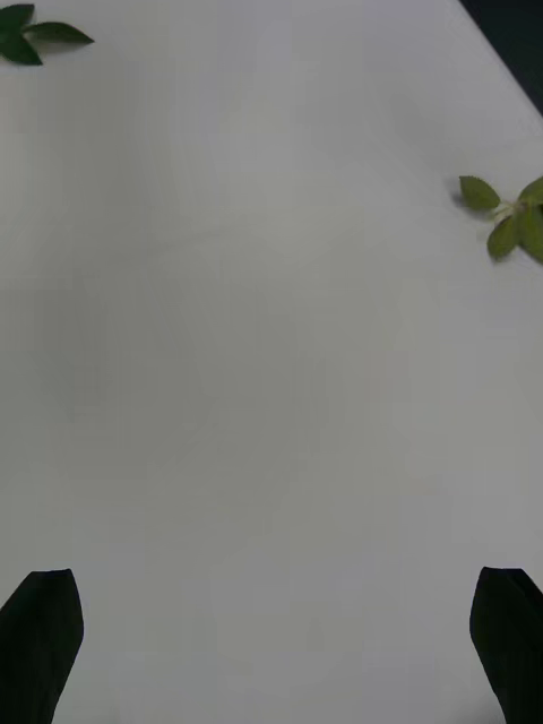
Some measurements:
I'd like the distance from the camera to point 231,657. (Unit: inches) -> It's about 12.7 inches away.
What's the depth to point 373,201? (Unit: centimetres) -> 43.9 centimetres or so.
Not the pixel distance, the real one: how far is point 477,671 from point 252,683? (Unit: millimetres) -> Roughly 164 millimetres in a straight line.
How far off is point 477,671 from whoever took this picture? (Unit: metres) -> I'd say 0.320 metres.
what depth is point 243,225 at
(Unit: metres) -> Looks like 0.429 metres.
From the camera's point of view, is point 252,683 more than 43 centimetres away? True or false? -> false
